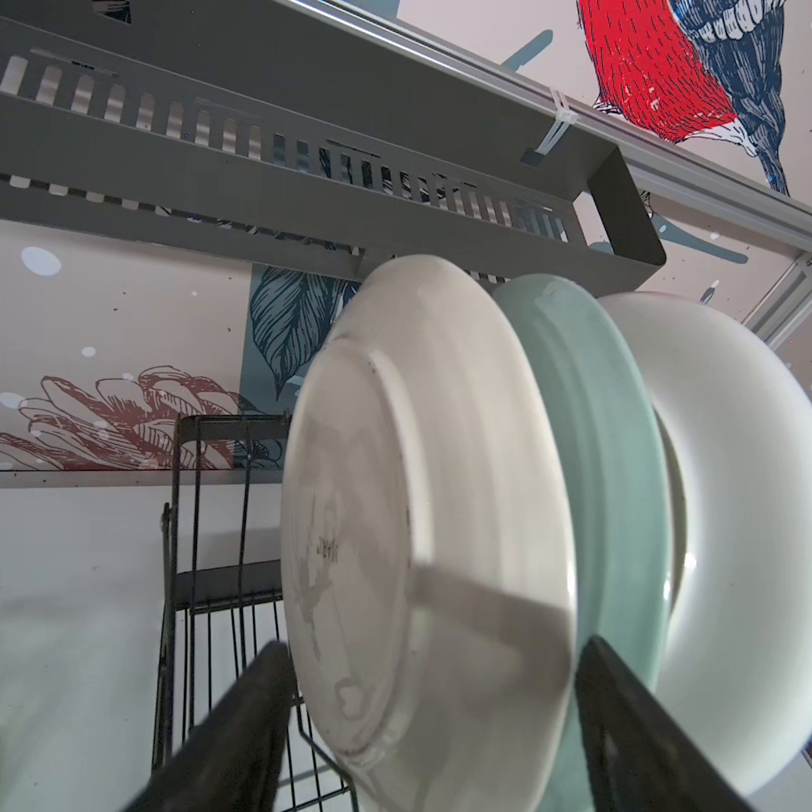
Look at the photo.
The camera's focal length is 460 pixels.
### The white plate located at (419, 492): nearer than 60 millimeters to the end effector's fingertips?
Yep

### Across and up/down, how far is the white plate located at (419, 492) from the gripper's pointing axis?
2 millimeters left; 26 millimeters up

